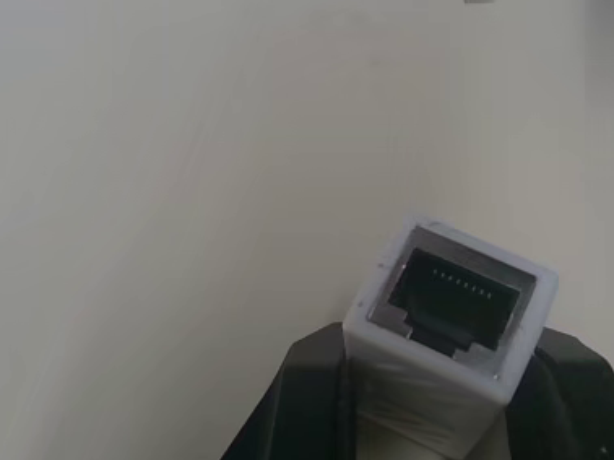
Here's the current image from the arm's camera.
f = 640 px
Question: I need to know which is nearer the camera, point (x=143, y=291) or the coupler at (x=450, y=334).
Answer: the coupler at (x=450, y=334)

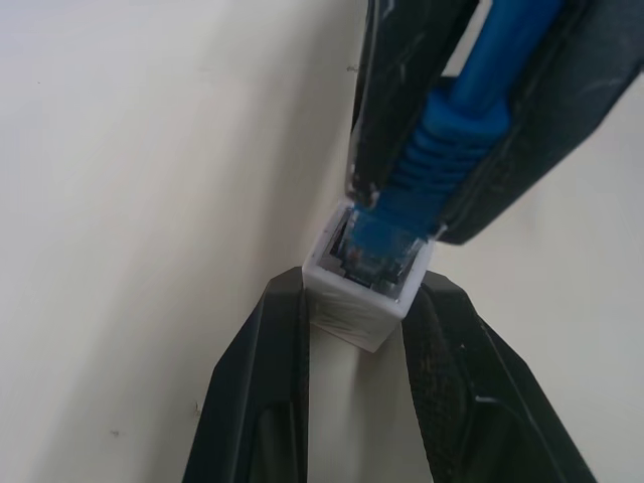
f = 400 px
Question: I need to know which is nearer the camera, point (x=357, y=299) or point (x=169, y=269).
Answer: point (x=357, y=299)

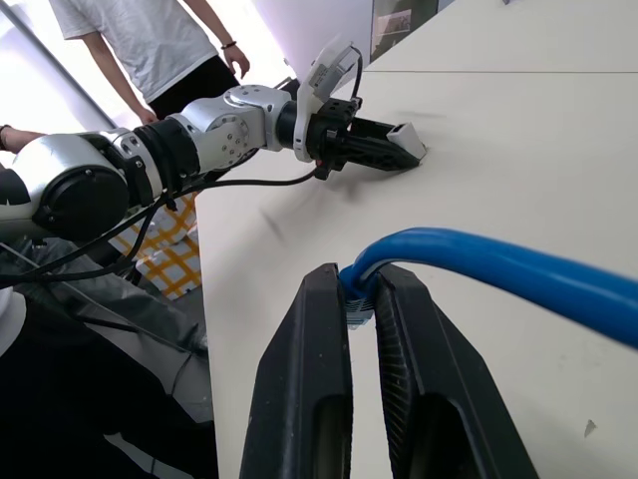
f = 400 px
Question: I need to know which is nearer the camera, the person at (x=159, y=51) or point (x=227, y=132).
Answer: point (x=227, y=132)

